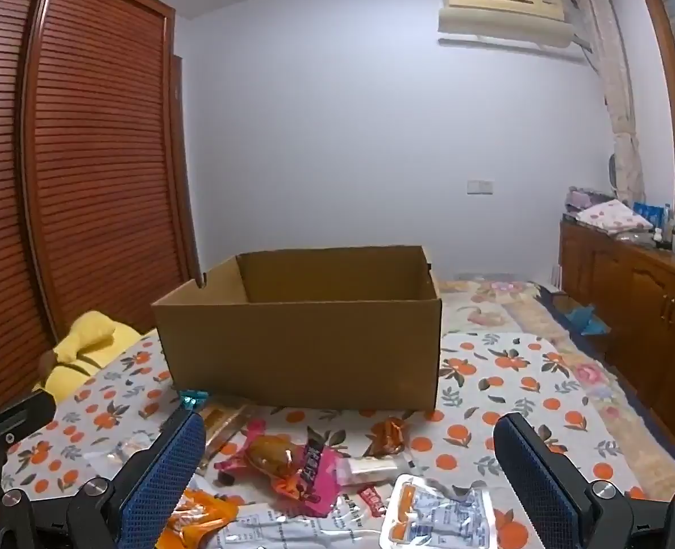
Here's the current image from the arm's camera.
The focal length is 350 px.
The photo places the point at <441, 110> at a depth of 196 cm.
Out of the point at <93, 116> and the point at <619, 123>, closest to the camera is the point at <93, 116>.
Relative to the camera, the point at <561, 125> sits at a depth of 182 cm.
